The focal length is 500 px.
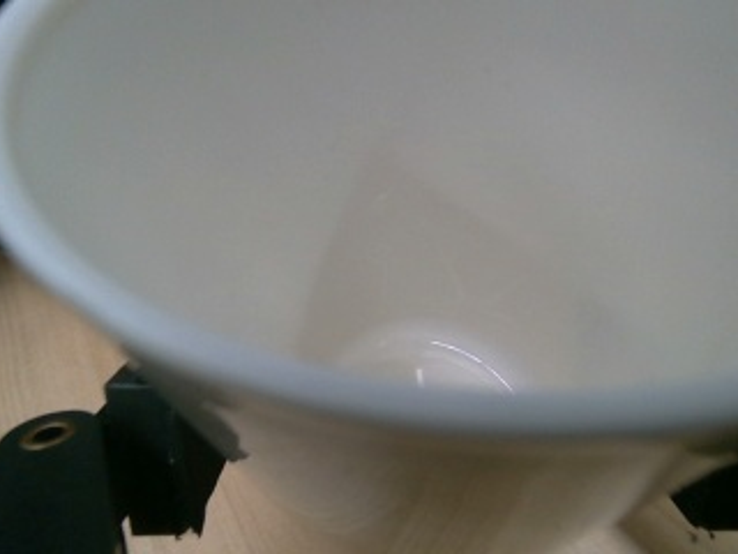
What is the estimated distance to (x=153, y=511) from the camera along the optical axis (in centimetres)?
6.8

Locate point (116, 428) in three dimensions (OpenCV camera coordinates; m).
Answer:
(-0.034, 0.021, 0.068)

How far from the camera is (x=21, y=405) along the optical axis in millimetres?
208

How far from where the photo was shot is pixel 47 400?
209mm

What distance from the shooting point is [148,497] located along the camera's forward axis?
0.222 ft

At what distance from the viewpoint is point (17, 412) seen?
20.6cm

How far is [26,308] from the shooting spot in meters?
0.241

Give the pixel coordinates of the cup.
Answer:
[443,231]

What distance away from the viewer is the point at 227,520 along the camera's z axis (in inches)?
6.99

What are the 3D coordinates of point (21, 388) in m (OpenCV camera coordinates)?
(-0.147, 0.047, 0.213)

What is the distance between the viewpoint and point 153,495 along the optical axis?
67 millimetres
